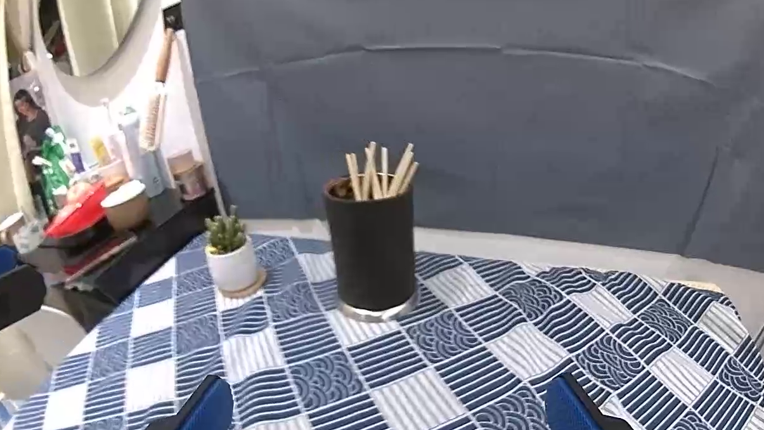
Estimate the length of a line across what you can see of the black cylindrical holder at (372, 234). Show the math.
Actual size ≈ 9.8 cm
Edges: (332, 249), (412, 247)
Size in pixels = √((412 − 332)² + (249 − 247)²) = 80 px
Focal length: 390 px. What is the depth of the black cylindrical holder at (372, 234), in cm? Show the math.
Distance = focal length × actual size / size in pixels = 390 × 9.8 / 80 = 47.8 cm
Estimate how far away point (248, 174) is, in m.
0.739
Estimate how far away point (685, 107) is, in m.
0.416
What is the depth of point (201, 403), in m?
0.093
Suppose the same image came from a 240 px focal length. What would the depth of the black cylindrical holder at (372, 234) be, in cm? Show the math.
Distance = focal length × actual size / size in pixels = 240 × 9.8 / 80 = 29.4 cm
